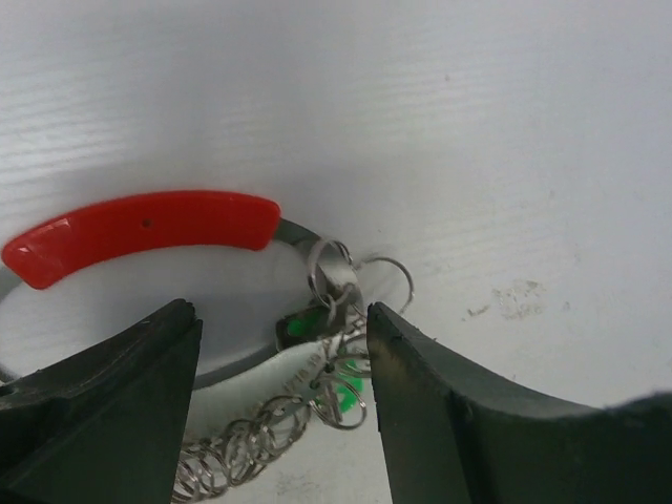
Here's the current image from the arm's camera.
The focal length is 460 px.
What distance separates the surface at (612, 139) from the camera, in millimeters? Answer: About 189mm.
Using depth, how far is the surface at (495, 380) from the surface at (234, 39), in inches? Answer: About 4.4in.
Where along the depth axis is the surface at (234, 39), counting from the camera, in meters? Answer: About 0.128m.
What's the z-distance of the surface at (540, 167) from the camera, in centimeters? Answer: About 17.9cm.
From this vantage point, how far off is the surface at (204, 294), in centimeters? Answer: About 14.5cm.
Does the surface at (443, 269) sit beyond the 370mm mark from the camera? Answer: No.
